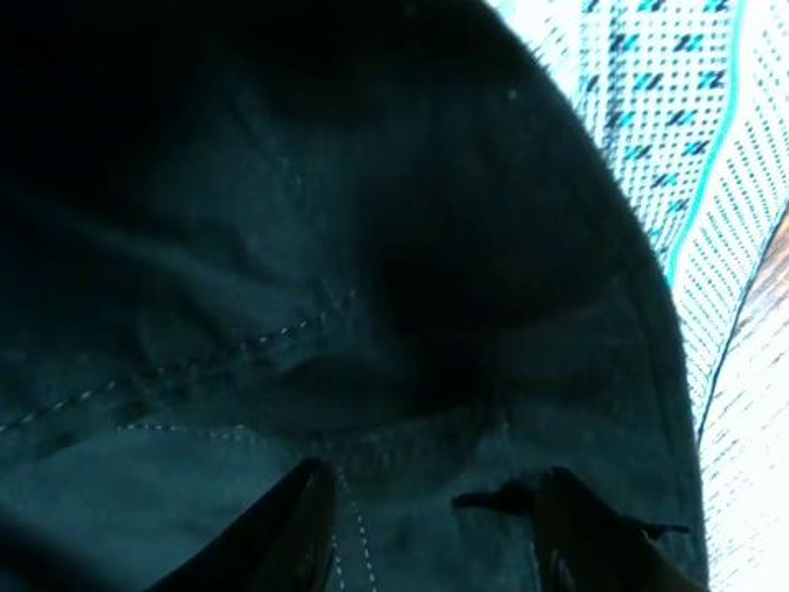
Prompt: Is the dark fabric at (281, 254) beyond where the jaws end up after a 3 centimeters advance along their pointing direction?
Response: Yes.

Prompt: In the left-right direction, how far is the dark fabric at (281, 254) from the fingers (centimeters)? Leave out the unit. Use signs: + is right.
Response: -3.8

